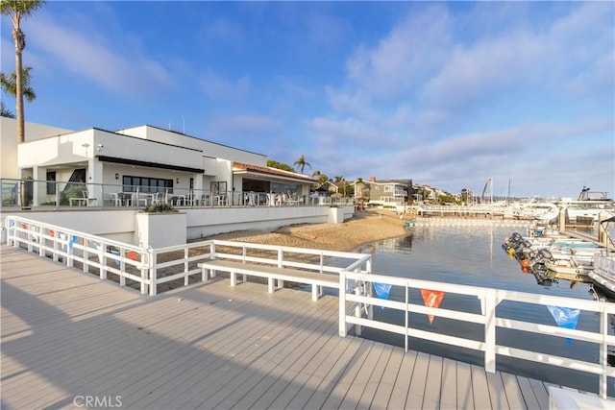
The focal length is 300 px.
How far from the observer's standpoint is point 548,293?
12.5 metres

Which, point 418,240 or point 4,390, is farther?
point 418,240

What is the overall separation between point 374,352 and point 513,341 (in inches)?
214

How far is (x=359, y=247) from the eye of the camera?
74.0 ft

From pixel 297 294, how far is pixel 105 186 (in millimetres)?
10141

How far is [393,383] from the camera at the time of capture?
10.9 ft

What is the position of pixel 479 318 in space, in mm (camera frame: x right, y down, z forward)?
(2113, 1397, 3684)

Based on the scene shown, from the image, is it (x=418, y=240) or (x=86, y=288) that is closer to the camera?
(x=86, y=288)

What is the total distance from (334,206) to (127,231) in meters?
21.1

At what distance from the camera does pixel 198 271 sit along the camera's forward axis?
768 cm

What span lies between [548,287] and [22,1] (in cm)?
3327

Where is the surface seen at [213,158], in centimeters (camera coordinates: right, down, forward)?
(-737, -363, 2352)

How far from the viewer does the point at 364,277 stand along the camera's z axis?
451 cm

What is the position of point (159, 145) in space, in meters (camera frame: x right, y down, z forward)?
(-9.16, -3.70, 18.58)

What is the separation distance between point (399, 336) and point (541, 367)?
2883mm

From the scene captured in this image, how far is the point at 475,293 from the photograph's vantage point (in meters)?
3.77

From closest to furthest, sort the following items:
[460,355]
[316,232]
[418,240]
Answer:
[460,355], [316,232], [418,240]

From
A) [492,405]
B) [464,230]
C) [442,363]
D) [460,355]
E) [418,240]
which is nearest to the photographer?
[492,405]

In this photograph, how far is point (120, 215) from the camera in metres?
11.9

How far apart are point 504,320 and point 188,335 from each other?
4296mm

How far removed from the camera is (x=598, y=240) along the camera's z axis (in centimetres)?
1908

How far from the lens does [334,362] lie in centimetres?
379

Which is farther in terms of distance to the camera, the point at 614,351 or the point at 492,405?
the point at 614,351
